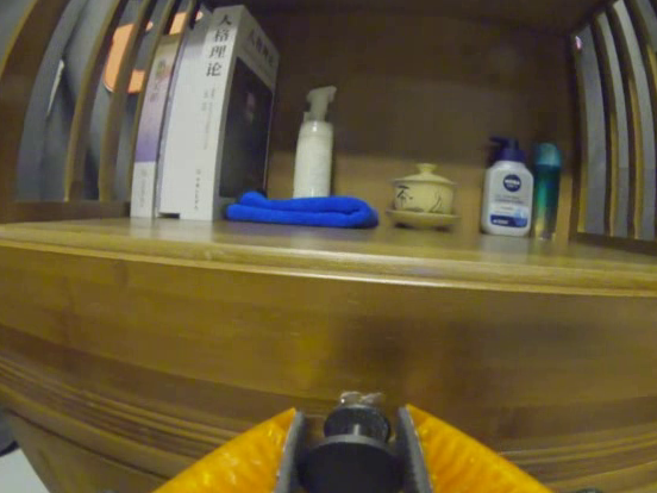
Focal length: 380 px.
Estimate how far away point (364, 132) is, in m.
0.47
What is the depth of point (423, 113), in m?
0.46
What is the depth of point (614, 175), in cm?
34.7
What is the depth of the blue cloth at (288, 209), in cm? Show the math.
Physical size ≈ 14.1 cm
Endpoints: (228, 206), (376, 214)
Size in the image = √((376 - 228)² + (214 - 206)²) = 148 px
Distance from the camera = focal length × physical size / size in the image = 380 × 14.1 / 148 = 36.2 cm
